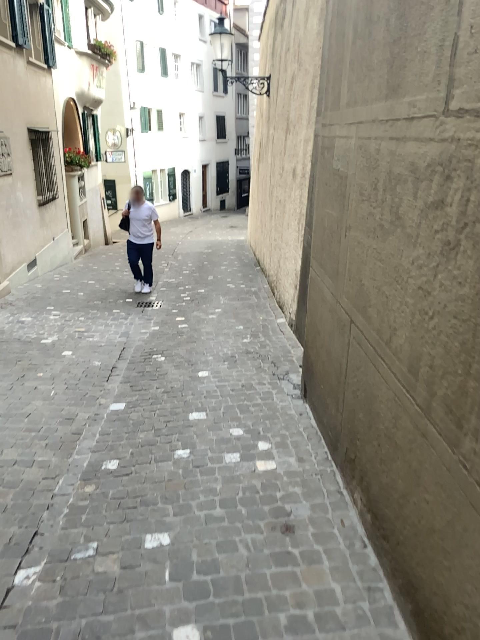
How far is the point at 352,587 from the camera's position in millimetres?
1990

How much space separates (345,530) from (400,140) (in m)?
1.63

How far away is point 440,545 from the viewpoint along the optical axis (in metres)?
1.55

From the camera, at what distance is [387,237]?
2.05 meters

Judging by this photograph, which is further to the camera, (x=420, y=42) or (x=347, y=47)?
(x=347, y=47)

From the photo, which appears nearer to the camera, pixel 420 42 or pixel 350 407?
pixel 420 42

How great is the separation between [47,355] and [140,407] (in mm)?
1596

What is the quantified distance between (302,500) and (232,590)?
0.67 m

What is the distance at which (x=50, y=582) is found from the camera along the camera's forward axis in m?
2.07

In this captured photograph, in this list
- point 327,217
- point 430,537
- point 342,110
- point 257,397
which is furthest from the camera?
point 257,397

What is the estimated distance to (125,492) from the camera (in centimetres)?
267

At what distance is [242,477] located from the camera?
2.77 metres

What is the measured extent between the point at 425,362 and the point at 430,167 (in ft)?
2.00

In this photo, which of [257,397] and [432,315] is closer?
[432,315]

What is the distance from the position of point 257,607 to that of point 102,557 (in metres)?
0.70

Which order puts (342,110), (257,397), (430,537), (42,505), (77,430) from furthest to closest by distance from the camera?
(257,397), (77,430), (342,110), (42,505), (430,537)

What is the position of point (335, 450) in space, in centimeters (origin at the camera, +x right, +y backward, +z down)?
(53, -295, 76)

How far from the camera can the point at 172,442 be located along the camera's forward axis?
318 cm

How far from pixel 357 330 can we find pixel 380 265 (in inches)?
17.6

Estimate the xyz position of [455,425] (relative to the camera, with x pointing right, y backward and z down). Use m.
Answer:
(0.61, -1.50, 0.32)

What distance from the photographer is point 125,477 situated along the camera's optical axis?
2.81 metres

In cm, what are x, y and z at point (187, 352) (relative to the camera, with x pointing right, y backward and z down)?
(-47, -488, 36)

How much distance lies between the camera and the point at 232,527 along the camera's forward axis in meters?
2.36
